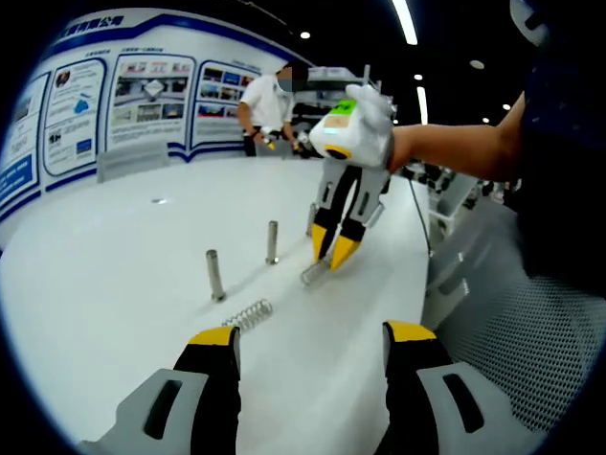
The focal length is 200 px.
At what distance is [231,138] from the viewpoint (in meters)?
2.31

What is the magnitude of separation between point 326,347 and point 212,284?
0.13 m

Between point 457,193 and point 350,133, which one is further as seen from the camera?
point 457,193

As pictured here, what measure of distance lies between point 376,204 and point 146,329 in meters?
0.27

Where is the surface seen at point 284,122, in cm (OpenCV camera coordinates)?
(-15.4, -87.2, 151.5)

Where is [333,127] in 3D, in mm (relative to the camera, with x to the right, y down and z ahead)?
(27, -89, 163)

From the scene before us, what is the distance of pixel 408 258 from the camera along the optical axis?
33.0cm

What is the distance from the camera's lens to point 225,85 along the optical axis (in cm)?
188.7

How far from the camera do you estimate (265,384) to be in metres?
0.12

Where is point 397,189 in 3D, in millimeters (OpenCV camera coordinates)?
(486, -200, 951)

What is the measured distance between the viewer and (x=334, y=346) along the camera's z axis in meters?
0.17

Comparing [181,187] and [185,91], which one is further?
[185,91]

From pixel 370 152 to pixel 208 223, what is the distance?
30.8 centimetres

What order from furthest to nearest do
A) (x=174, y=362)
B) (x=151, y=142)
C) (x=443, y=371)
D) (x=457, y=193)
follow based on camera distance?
(x=457, y=193), (x=151, y=142), (x=174, y=362), (x=443, y=371)

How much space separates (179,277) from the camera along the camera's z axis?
8.46 inches

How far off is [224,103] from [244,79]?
0.47m

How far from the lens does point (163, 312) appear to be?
0.16 metres

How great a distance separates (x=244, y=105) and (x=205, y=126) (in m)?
1.09

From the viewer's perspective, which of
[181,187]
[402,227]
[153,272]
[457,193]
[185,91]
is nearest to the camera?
[153,272]

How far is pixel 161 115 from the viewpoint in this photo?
57.40 inches

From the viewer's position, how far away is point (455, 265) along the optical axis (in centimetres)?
25.2

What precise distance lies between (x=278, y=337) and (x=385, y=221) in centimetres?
40.6
